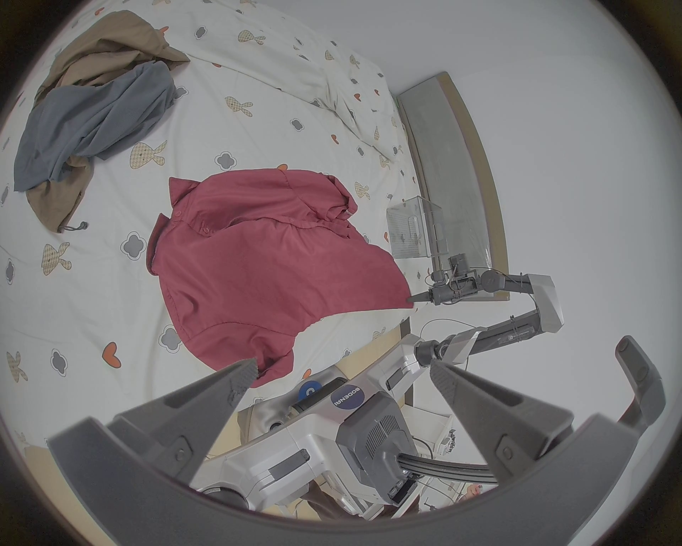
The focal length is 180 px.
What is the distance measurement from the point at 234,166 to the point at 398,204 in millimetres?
557

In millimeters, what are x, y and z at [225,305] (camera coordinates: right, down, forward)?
(-194, 55, 277)

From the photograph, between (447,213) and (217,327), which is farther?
(447,213)

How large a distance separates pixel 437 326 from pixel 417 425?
86.7 centimetres

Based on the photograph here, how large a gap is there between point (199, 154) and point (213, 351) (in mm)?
381

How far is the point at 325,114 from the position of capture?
1.714 ft

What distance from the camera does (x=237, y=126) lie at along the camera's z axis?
326 millimetres

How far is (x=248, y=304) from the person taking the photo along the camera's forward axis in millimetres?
306

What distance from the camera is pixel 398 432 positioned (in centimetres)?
33.1

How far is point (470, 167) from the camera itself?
0.810 m

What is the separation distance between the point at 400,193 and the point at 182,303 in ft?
2.917

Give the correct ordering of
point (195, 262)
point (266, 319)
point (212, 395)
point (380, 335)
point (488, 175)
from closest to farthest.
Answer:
1. point (212, 395)
2. point (195, 262)
3. point (266, 319)
4. point (380, 335)
5. point (488, 175)

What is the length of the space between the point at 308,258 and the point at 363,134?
0.573 m

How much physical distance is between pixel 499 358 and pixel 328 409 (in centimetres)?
119.0

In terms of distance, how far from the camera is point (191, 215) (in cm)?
23.8

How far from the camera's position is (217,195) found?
10.90 inches

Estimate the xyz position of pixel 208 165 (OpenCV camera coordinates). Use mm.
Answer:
(-269, -220, 291)

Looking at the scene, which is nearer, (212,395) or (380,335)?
(212,395)

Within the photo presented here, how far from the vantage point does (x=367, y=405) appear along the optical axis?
0.347 metres

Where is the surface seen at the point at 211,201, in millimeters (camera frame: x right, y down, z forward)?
(-225, -125, 268)

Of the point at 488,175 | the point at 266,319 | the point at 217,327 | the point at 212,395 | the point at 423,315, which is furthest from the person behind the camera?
the point at 423,315

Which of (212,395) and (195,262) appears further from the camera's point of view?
(195,262)

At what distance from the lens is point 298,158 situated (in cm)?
44.5
